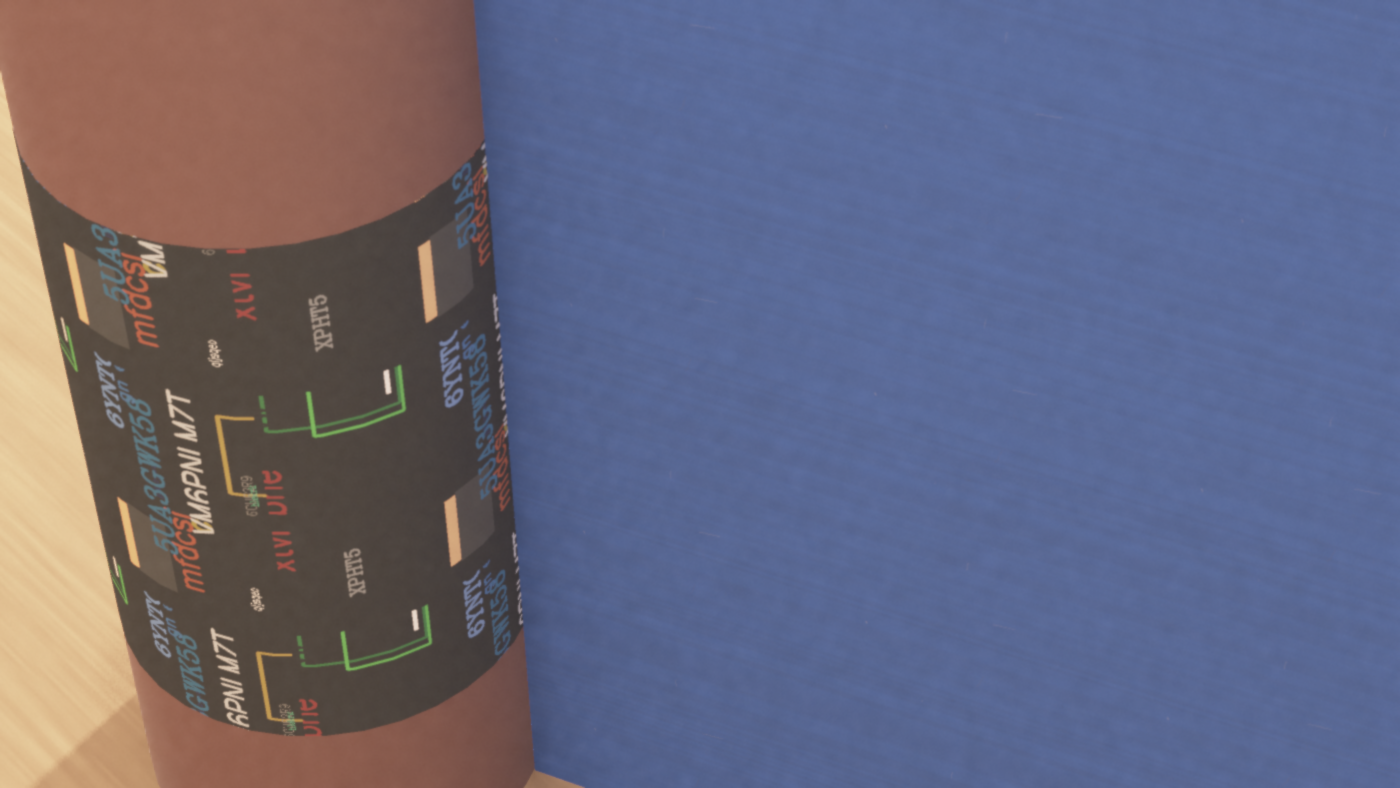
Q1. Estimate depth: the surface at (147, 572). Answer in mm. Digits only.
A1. 489

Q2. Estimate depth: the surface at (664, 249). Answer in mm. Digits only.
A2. 445

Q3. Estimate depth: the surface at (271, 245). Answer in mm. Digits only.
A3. 429

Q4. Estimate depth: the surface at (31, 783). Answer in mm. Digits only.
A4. 549

